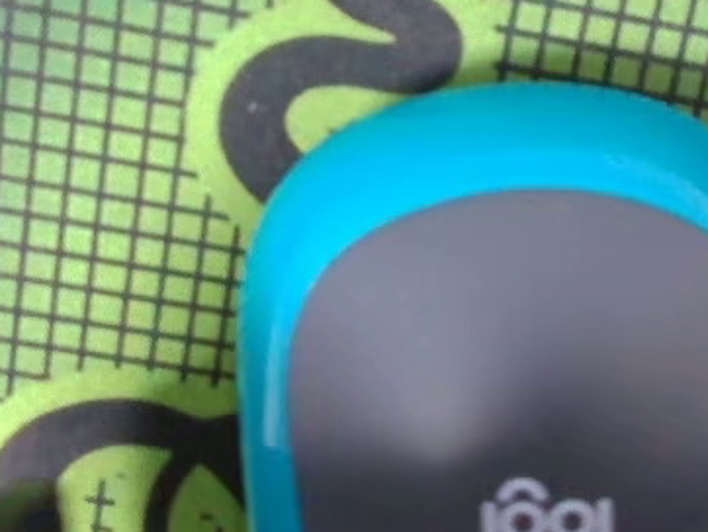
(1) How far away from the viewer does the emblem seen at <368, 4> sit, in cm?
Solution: 12.3cm
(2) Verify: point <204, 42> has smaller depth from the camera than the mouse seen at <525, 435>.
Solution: no
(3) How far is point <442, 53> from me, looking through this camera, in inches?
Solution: 4.9in
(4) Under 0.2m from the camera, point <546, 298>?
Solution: yes
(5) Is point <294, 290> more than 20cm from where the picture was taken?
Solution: no
